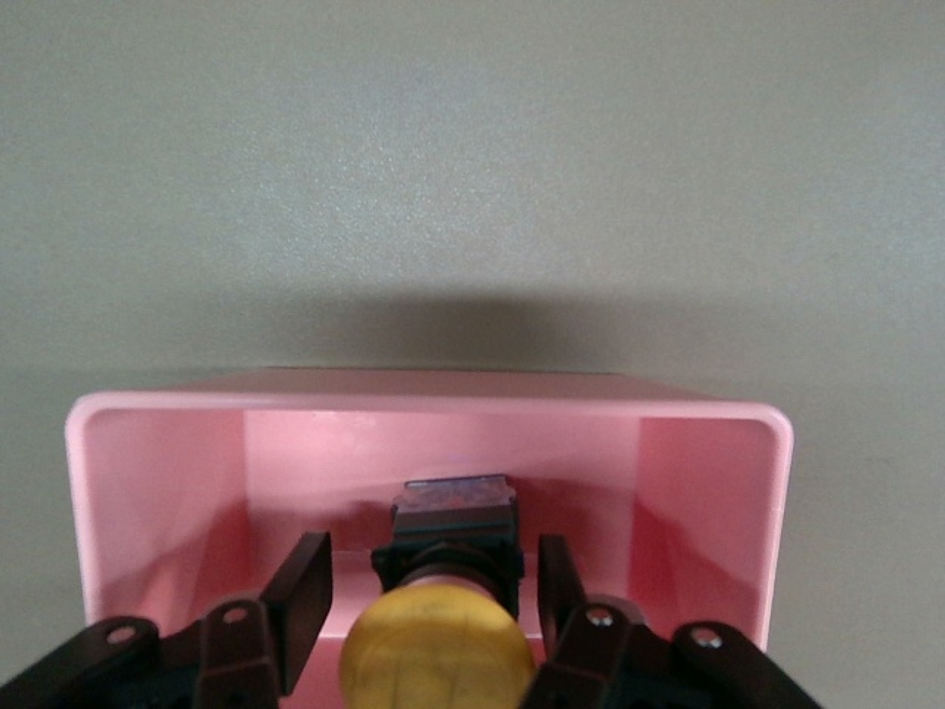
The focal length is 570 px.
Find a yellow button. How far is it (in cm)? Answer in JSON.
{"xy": [437, 646], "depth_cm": 10.8}
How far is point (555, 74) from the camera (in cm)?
17.3
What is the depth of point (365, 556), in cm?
19.2
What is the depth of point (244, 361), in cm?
18.2
